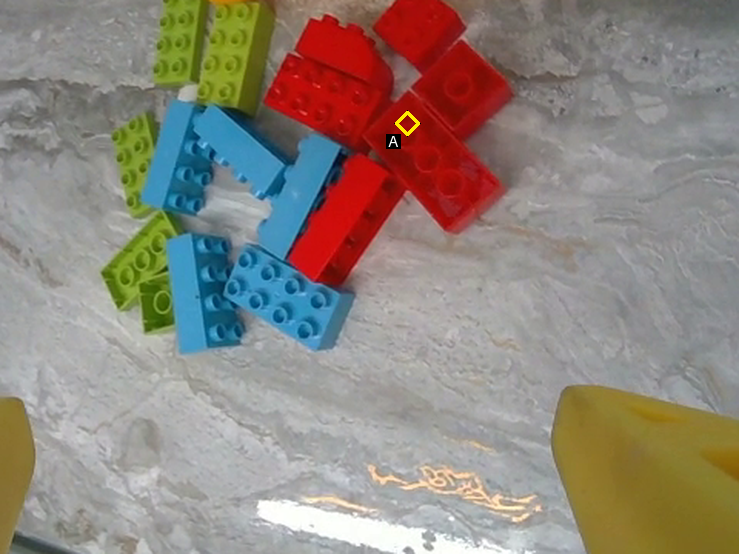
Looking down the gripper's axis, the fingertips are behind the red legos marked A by 20.2 cm.
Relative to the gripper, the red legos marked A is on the right.
